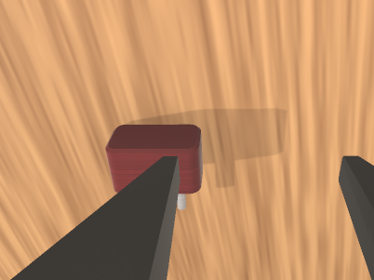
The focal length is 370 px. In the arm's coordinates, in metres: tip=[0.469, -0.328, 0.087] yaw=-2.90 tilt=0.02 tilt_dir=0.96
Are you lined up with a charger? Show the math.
Charger: pixel (150, 146)
Where the gripper would land: (250, 81)
Offset right in the image ≈ -0.044 m
Offset up in the image ≈ -0.022 m
Image right, in the arm's axes = (cos(yaw), sin(yaw)) = (cos(-2.90), sin(-2.90)) = (-0.971, -0.239)
Image up, in the arm's axes = (-sin(yaw), cos(yaw)) = (0.239, -0.971)
Move = offset right * image right + offset up * image up = -0.044 * (-0.971, -0.239) + (-0.022) * (0.239, -0.971) = (0.037, 0.032) m
Goal = tip + move = (0.469, -0.328) + (0.037, 0.032) = (0.506, -0.296) m
Distance to move = sqrt(0.037^2 + 0.032^2) = 0.049 m
Lined up (within 0.02 m)? 0.049 >= 0.02, so no
